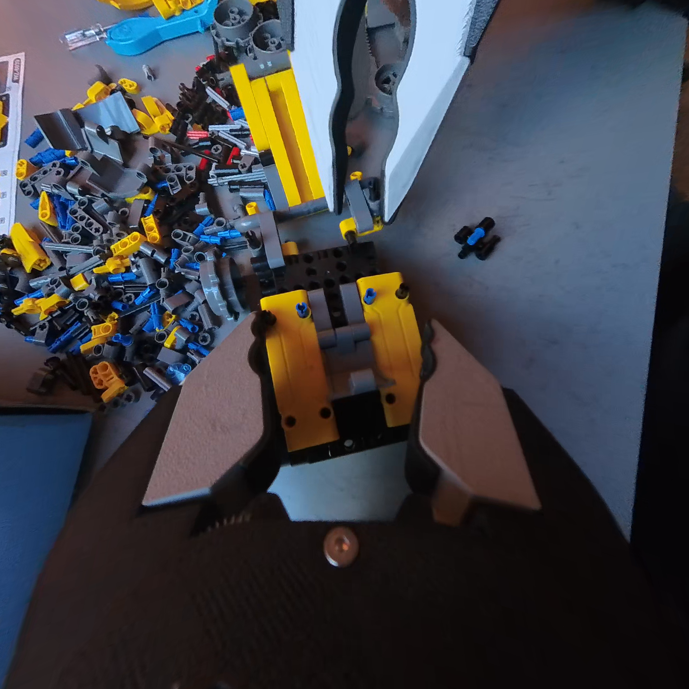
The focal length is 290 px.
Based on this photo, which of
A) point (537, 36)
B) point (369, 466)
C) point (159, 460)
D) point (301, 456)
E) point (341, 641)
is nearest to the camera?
point (341, 641)

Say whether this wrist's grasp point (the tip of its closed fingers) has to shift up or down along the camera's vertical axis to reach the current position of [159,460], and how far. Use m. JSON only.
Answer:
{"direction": "down", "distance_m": 0.042}

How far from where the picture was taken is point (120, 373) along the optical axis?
16.9 centimetres

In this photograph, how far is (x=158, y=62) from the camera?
226mm

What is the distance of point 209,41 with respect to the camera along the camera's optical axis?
0.228 m

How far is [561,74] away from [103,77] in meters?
0.335

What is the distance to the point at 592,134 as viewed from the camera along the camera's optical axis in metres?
0.190

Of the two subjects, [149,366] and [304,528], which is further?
[149,366]

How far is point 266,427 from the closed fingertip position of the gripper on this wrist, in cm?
8.7

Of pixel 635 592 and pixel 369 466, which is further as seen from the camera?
pixel 369 466

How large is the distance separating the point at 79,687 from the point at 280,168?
0.192 m

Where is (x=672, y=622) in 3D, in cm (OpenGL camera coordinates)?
(21.6, -18.2, -19.0)

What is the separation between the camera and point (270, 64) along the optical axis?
0.660 feet

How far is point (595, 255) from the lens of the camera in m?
0.174

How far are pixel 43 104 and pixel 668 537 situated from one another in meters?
0.539

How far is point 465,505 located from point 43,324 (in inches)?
9.60

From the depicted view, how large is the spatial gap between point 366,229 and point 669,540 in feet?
0.897

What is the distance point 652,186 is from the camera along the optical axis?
0.180 m

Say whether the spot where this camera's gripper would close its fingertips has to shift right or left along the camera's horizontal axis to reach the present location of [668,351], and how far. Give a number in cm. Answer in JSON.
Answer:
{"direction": "right", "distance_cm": 21.5}

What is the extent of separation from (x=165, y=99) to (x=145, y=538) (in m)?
0.293

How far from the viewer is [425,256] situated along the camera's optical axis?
180mm

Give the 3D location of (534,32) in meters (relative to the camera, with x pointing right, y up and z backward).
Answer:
(0.139, 0.227, -0.210)

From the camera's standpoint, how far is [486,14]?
9.5 cm

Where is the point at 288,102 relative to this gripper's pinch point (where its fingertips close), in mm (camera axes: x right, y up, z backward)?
(-31, 119, -8)

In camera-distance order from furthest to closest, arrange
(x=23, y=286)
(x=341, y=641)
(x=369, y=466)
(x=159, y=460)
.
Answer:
1. (x=23, y=286)
2. (x=369, y=466)
3. (x=159, y=460)
4. (x=341, y=641)

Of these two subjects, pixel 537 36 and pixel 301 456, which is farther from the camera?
pixel 537 36

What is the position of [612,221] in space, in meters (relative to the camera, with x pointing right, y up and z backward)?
(0.164, 0.076, -0.177)
